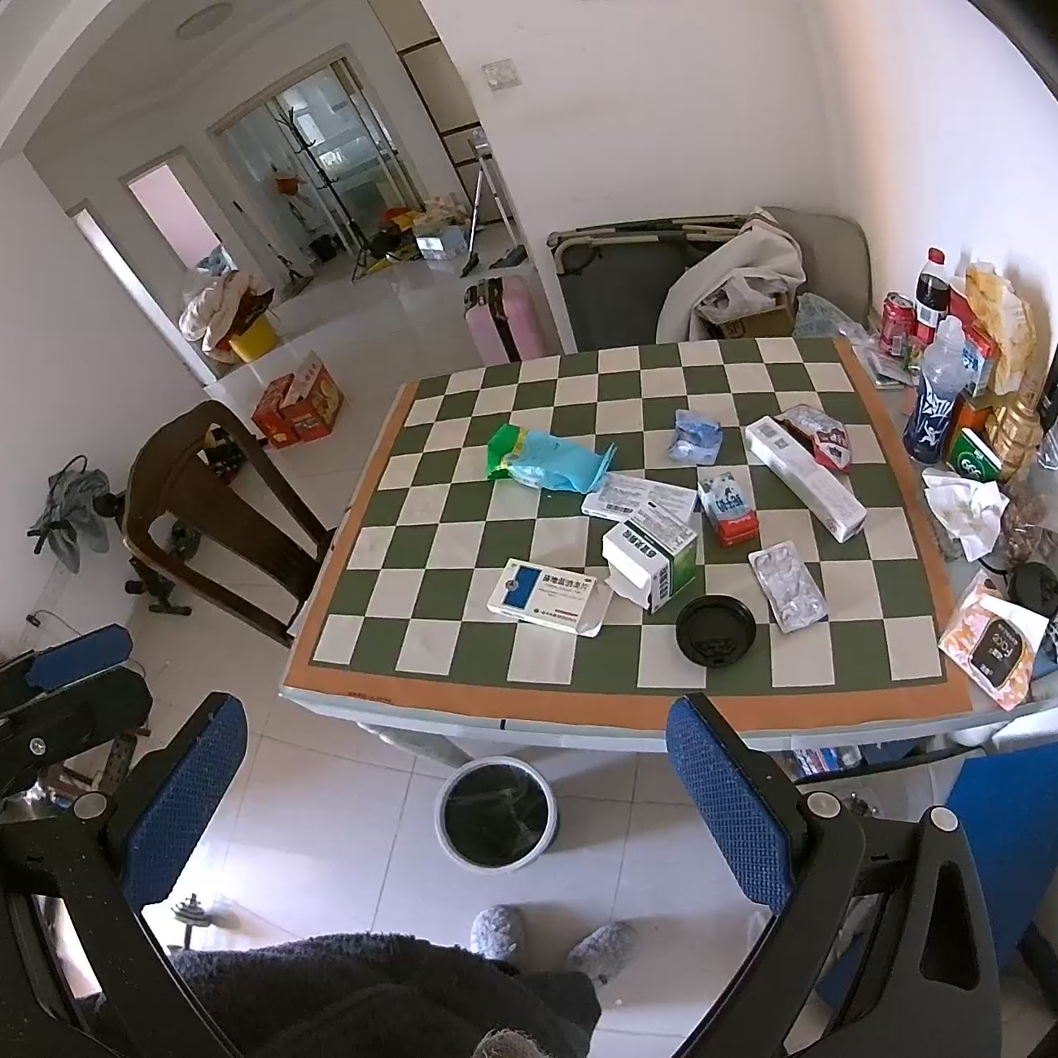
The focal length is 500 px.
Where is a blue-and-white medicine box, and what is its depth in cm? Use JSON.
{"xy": [542, 594], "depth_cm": 59.4}
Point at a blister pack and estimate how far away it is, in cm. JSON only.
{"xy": [788, 588], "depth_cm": 48.0}
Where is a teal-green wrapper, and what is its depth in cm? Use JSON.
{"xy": [542, 460], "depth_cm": 69.6}
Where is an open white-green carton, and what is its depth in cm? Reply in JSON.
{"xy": [648, 553], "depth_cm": 49.2}
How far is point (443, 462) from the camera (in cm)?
82.4
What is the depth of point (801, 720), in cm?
40.3
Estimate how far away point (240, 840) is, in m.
1.267
